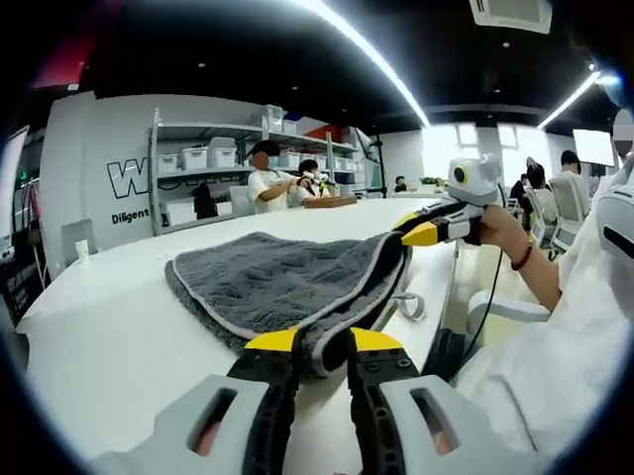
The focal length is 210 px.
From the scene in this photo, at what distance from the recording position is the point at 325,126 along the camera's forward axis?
4506 mm

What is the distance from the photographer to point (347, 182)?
184.92 inches

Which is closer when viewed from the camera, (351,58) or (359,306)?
(359,306)

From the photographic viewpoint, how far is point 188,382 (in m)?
0.098

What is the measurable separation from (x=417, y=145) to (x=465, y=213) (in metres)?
5.690

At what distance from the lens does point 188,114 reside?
213.3 centimetres

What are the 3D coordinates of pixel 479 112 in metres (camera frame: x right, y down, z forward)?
(3.825, -3.000, 3.255)

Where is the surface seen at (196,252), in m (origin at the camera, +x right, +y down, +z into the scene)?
(-0.230, 0.029, 0.341)

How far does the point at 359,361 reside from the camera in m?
0.072

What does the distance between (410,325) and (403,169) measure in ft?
18.768

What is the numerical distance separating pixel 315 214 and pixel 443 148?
5.277 metres

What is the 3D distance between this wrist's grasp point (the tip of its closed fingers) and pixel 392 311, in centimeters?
9.0

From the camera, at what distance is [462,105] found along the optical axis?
11.419 feet

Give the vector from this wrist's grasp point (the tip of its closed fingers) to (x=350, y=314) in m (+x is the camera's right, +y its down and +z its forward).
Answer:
(0.025, 0.007, 0.025)

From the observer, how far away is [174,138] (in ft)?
6.218

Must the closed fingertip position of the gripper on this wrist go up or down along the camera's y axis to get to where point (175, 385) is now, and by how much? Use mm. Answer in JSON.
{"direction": "down", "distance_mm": 53}

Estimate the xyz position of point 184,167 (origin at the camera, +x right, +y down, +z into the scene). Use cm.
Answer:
(-144.8, -74.0, 181.0)

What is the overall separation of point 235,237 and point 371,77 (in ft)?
11.753

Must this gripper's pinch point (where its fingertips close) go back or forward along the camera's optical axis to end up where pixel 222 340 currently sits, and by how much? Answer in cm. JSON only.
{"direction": "forward", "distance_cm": 2.5}

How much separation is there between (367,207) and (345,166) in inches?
131.44

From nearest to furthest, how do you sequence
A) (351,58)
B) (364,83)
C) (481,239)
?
(481,239), (351,58), (364,83)

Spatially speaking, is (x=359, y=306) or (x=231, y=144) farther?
(x=231, y=144)

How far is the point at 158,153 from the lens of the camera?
1858mm

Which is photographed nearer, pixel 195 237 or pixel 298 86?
pixel 195 237

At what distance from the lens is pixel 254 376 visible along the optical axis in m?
0.061

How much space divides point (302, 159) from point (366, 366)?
11.342 feet

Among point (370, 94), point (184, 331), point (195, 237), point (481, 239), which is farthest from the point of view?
point (370, 94)
